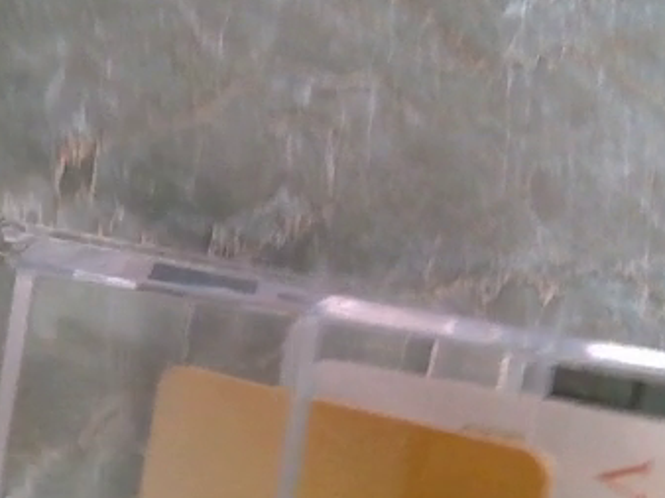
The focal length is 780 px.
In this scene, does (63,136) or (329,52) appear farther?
(329,52)

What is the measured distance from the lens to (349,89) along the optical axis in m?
0.139

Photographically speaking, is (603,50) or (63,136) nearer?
(63,136)

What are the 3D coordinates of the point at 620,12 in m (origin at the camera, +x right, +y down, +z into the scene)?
(0.070, -0.057, 0.200)

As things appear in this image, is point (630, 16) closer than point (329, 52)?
No

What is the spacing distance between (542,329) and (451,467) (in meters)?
0.090

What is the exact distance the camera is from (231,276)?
12.4cm

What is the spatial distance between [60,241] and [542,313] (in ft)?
0.399

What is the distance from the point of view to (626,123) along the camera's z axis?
0.677 ft

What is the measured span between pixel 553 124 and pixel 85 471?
0.129 meters

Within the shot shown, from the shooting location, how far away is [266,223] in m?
0.128

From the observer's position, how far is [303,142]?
13.2cm

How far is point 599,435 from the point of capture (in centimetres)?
11.2

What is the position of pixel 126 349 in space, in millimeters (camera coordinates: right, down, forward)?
(-30, 15, 112)

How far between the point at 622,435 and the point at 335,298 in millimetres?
53

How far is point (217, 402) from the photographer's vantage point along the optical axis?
0.113m

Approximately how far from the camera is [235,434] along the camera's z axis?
111 millimetres

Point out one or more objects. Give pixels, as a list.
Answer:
- clear card holder (42,485)
